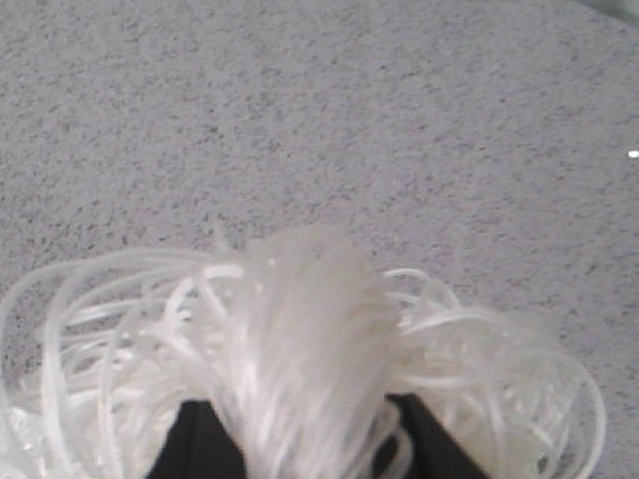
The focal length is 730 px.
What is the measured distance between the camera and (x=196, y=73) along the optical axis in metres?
0.498

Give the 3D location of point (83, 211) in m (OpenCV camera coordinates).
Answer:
(-0.142, -0.017, 0.434)

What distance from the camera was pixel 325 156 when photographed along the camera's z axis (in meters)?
0.455

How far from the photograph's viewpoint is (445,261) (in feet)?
1.345

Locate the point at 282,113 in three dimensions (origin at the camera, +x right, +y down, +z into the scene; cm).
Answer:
(-2.4, -8.2, 47.6)

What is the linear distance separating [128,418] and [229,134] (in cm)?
28.7

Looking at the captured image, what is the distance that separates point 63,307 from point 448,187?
231 mm

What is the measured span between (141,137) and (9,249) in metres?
0.109

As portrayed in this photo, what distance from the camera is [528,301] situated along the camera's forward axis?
396 millimetres

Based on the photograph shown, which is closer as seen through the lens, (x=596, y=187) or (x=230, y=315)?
(x=230, y=315)

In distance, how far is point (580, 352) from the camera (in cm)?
37.9

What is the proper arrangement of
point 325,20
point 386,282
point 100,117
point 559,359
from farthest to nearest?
1. point 325,20
2. point 100,117
3. point 386,282
4. point 559,359

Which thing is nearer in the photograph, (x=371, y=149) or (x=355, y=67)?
(x=371, y=149)

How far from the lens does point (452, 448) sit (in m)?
0.102

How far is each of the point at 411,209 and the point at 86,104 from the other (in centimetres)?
22.8

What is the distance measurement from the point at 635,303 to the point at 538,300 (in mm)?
49

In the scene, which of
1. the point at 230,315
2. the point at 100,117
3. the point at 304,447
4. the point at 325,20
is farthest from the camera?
the point at 325,20

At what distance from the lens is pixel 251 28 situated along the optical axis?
20.58 inches

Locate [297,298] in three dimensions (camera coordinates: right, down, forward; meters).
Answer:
(-0.004, 0.010, 0.117)

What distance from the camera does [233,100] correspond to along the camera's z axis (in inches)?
19.02

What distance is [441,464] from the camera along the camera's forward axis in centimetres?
9.7

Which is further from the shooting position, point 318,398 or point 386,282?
point 386,282

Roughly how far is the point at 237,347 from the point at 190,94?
0.398 m
